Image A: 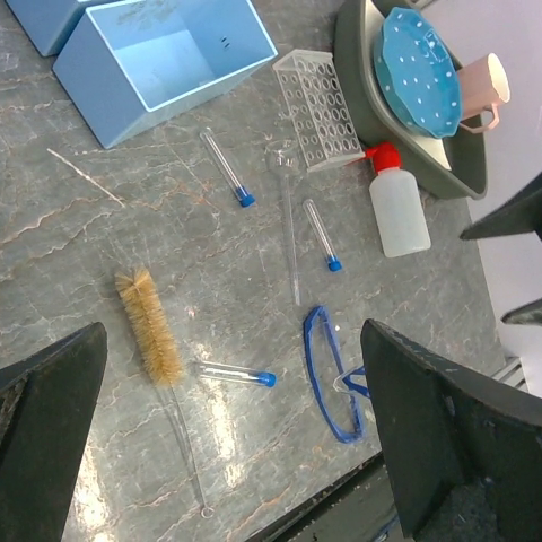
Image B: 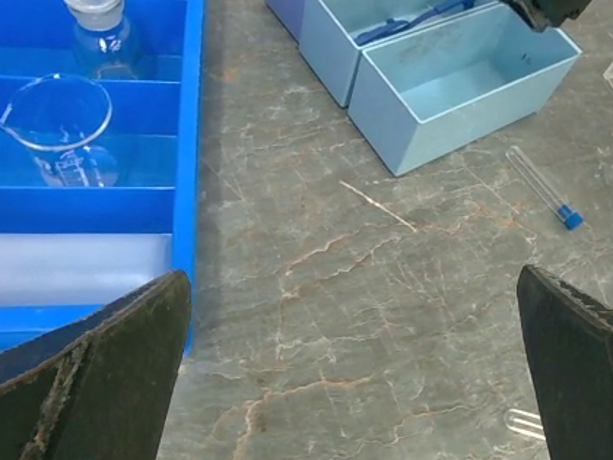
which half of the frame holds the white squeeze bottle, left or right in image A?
right

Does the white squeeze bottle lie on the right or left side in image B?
left

